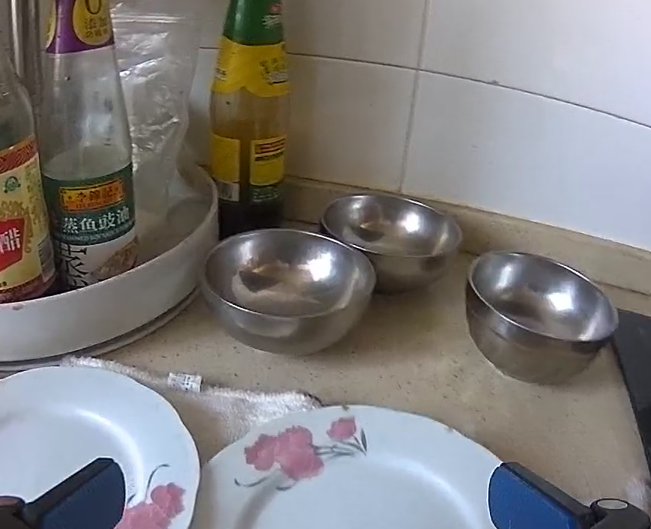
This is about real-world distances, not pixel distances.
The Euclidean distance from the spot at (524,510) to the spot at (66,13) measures 31.5 centimetres.
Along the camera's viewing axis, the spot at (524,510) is 10.6 centimetres out.
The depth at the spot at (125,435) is 27.8 centimetres.
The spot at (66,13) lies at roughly 26.8 centimetres from the camera.
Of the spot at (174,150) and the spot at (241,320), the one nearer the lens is the spot at (241,320).
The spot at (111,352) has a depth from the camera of 35.5 centimetres.
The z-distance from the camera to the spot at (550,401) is 35.3 centimetres.
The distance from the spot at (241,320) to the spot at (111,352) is 10.1 centimetres.
